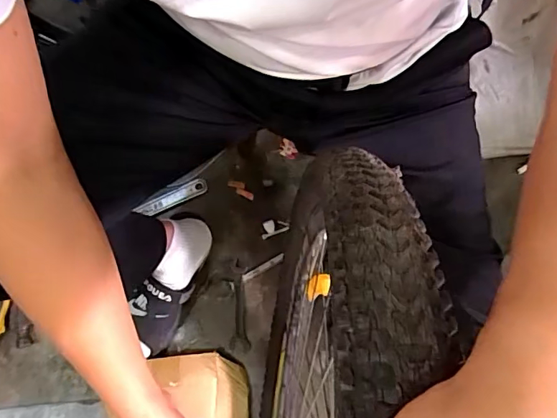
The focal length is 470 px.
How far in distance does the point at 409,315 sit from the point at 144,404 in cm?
28.0

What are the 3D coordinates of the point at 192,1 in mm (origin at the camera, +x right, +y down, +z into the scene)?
(-59, -140, 318)

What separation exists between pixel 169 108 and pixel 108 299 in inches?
7.42

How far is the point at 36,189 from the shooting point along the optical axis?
1.088 ft

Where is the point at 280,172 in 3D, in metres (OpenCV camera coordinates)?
(0.003, -0.069, 0.897)

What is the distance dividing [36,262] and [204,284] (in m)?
0.519

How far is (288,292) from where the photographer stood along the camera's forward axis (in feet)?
2.245

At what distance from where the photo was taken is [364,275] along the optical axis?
0.755 feet

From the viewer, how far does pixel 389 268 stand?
0.747 ft

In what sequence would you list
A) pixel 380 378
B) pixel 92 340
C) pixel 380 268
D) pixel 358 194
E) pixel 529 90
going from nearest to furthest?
pixel 380 378, pixel 380 268, pixel 358 194, pixel 92 340, pixel 529 90

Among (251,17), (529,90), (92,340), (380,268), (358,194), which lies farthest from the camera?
(529,90)

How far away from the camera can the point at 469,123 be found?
1.870ft

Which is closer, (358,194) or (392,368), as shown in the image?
(392,368)

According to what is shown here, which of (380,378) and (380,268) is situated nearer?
(380,378)

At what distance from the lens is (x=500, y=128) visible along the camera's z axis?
2.865 ft

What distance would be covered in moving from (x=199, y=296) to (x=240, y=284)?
0.078 metres

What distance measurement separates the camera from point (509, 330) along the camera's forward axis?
166 mm

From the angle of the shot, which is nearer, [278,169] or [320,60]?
[320,60]

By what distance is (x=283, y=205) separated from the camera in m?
0.880

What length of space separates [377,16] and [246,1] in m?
0.105

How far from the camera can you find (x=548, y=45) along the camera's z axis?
87.3 cm

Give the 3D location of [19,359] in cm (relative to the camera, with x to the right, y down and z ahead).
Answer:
(-44.6, 25.9, 80.6)

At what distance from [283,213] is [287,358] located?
276mm
